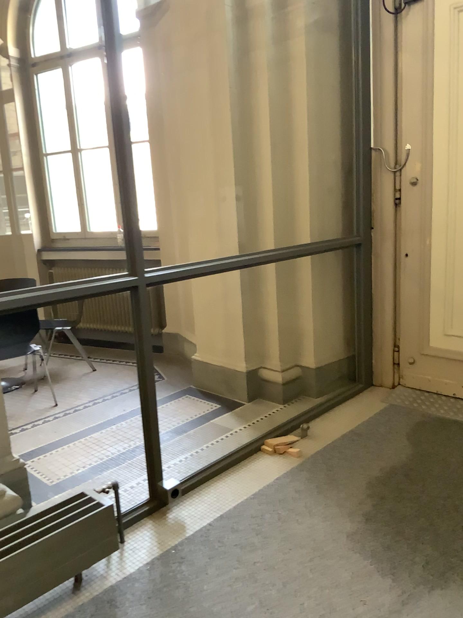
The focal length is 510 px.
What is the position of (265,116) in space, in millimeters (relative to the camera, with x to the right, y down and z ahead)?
(225, -1313, 3537)

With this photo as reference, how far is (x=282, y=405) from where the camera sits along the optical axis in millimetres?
3688

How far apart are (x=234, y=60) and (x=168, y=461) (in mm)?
2639

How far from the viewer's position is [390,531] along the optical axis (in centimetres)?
225

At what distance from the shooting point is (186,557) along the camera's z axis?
7.09 feet

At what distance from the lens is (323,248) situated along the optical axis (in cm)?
344

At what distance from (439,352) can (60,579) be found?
2.77m

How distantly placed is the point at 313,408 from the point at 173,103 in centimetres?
281

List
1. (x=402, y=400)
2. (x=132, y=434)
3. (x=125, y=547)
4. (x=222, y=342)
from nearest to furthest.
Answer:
(x=125, y=547) → (x=132, y=434) → (x=402, y=400) → (x=222, y=342)

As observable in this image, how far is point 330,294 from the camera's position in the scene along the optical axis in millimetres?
3900

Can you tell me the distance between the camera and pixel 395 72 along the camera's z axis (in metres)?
3.46

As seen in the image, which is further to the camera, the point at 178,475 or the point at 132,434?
the point at 132,434

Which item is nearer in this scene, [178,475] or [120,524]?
[120,524]

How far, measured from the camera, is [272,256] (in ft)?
9.82

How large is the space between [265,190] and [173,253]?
149cm

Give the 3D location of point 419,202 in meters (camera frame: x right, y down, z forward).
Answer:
(1.27, -0.71, 3.51)

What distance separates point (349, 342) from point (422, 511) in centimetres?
184

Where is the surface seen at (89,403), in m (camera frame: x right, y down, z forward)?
(-1.11, 0.74, 3.97)

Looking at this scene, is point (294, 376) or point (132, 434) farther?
point (294, 376)

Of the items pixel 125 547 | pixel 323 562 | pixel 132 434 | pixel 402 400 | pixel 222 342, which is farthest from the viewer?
pixel 222 342

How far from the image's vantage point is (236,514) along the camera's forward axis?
244 cm

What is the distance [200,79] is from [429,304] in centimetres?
224

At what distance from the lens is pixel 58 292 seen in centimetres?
204
